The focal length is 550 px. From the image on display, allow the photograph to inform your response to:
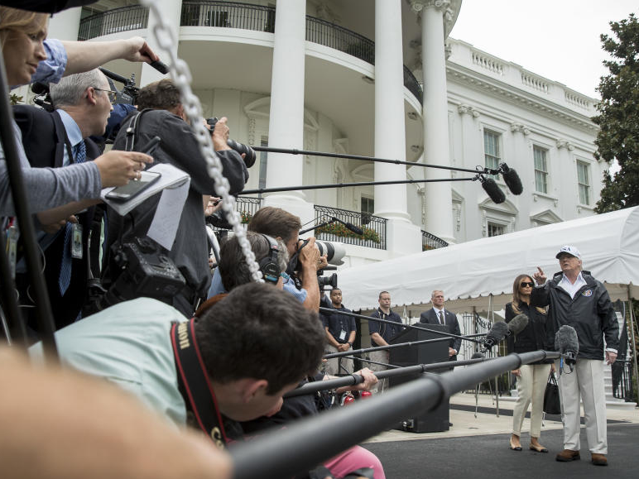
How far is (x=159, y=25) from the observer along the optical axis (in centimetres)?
97

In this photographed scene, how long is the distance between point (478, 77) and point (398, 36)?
9.28 meters

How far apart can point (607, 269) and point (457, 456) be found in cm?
407

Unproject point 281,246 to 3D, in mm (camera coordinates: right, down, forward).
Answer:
(-173, 29, 2447)

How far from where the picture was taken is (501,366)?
5.35ft

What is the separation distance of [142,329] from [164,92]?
1428 mm

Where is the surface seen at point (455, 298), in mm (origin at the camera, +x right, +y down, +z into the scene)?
(2369, 1021, 9552)

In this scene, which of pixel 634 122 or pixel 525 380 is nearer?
pixel 525 380

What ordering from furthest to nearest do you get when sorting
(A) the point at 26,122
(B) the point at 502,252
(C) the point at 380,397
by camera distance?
(B) the point at 502,252, (A) the point at 26,122, (C) the point at 380,397

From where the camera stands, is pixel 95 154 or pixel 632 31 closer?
pixel 95 154

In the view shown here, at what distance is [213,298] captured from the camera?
73.6 inches

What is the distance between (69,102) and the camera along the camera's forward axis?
206 cm

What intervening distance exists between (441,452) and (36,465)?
5720mm

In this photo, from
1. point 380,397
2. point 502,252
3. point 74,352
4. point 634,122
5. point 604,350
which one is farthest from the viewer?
point 634,122

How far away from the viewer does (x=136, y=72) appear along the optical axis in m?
16.2

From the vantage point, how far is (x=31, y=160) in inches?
68.9

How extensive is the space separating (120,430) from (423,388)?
0.67m

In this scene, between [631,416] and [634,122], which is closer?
[631,416]

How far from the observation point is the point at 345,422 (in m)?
0.65

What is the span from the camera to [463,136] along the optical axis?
23512mm

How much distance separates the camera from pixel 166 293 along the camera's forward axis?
1782 mm

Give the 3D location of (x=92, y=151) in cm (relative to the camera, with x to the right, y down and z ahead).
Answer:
(-91, -35, 217)

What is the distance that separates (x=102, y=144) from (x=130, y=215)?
2.93ft
